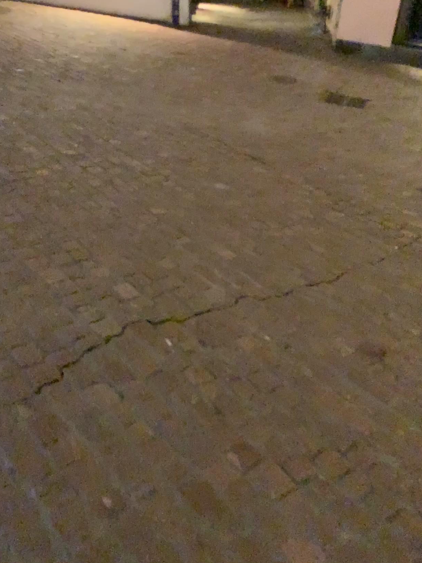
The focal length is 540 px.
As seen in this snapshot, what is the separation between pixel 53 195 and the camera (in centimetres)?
299

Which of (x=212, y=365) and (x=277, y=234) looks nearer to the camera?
(x=212, y=365)

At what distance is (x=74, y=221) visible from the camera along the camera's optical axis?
2.76m

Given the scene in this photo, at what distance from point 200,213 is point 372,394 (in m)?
1.53

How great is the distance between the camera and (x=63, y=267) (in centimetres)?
237

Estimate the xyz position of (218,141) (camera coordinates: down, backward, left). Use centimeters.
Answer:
(-112, -436, -6)

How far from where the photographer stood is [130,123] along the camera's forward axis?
440 centimetres

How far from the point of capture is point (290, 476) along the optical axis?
1.59 metres

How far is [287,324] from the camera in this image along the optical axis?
2.28 metres

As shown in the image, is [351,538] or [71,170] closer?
[351,538]

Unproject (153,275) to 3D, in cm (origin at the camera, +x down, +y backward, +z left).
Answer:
(-3, -244, 26)

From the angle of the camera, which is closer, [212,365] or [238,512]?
[238,512]

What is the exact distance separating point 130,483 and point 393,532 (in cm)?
74

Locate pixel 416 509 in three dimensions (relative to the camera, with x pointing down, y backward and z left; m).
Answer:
(0.67, -1.57, -0.60)

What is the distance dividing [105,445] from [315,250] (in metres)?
1.76

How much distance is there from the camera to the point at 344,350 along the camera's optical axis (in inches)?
86.3

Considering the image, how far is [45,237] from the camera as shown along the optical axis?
2.58m

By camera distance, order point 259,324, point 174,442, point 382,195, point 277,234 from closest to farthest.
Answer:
point 174,442, point 259,324, point 277,234, point 382,195

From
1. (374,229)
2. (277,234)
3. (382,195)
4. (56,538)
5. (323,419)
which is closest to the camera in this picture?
(56,538)

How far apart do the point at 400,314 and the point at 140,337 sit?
4.05 feet

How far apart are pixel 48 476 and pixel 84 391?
13.4 inches

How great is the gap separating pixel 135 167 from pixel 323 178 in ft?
4.59

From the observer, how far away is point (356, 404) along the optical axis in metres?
1.92
